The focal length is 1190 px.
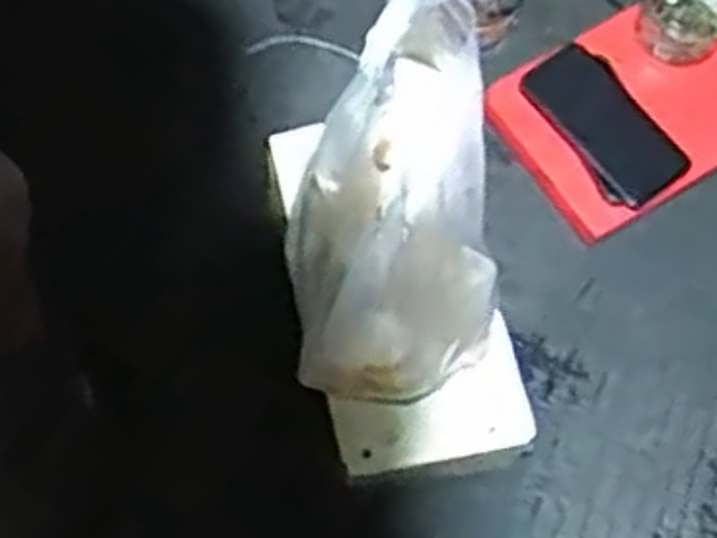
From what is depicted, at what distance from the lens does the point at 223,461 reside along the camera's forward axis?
95.8 centimetres

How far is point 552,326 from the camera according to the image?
3.355 feet

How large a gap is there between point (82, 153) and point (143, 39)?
14.4 cm

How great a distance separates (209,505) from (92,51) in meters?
0.482

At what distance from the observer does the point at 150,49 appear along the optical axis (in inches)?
45.19

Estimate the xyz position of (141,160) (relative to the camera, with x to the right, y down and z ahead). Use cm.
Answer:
(-21.9, -10.9, 119.7)

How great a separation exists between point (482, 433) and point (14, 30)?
2.112ft

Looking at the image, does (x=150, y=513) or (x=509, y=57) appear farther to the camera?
(x=509, y=57)

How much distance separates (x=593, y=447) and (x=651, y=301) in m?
0.139

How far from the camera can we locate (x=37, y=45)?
3.884 ft

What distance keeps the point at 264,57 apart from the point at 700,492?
1.837 ft

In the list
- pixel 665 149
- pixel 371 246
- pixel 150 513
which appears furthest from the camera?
pixel 665 149

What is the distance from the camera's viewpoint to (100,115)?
118.9cm

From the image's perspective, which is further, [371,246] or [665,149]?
[665,149]

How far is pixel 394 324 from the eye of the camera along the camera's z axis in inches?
33.51

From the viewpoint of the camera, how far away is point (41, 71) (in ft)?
3.882

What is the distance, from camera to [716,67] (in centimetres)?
108.6

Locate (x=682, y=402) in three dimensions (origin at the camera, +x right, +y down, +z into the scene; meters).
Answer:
(0.272, 0.112, 0.995)

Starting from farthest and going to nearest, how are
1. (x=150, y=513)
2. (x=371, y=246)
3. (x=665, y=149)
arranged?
(x=665, y=149), (x=150, y=513), (x=371, y=246)

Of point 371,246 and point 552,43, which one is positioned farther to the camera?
point 552,43

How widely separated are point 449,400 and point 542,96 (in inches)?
12.93

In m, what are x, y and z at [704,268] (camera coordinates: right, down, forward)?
(0.304, 0.000, 1.050)

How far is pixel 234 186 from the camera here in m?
1.140
